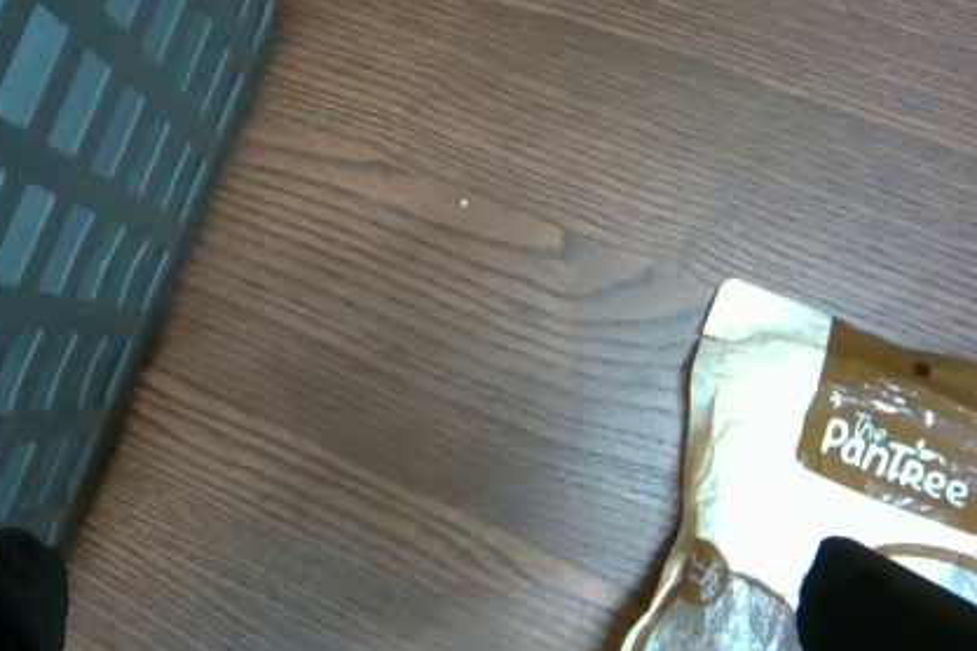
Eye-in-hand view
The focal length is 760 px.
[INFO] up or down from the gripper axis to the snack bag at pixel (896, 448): down
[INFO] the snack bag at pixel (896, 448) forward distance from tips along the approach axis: 15.2 cm
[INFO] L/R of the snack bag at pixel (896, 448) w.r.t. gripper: right
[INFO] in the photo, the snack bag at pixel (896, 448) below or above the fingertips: above
